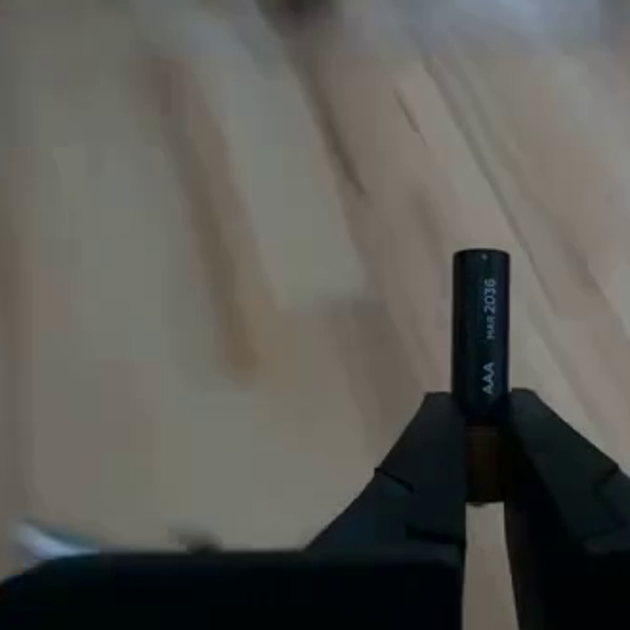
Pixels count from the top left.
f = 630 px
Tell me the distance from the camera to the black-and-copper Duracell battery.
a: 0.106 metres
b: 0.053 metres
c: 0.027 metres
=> a
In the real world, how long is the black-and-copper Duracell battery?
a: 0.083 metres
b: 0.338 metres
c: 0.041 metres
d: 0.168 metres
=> c
